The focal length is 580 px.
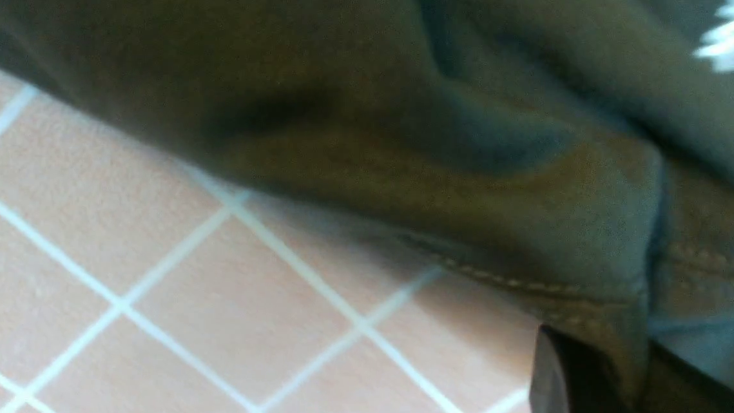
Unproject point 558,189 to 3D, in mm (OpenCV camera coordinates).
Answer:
(41, -4, 124)

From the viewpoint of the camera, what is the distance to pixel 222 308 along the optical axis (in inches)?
5.91

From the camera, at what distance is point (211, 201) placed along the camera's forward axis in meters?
0.141

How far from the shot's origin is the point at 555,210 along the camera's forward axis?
123 mm

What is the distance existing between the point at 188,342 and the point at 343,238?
50mm

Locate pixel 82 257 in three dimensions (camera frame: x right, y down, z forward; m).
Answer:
(-0.069, 0.012, 0.143)

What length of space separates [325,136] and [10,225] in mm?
78

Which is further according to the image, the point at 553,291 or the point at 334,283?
the point at 334,283

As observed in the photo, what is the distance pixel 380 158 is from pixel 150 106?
52mm

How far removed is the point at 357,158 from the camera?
0.130 metres

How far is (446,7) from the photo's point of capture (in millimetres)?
125

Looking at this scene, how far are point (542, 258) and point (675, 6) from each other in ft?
0.203

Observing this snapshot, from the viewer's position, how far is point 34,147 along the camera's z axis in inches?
5.28

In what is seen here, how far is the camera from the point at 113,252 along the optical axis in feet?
0.471

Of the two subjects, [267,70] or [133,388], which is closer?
[267,70]

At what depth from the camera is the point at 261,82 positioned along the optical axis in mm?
127

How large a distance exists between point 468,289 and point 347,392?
4.4 centimetres

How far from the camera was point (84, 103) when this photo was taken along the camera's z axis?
0.431 ft

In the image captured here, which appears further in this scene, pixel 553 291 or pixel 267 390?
pixel 267 390

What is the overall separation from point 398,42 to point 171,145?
0.056m

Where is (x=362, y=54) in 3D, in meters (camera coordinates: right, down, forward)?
(-0.001, -0.032, 0.125)
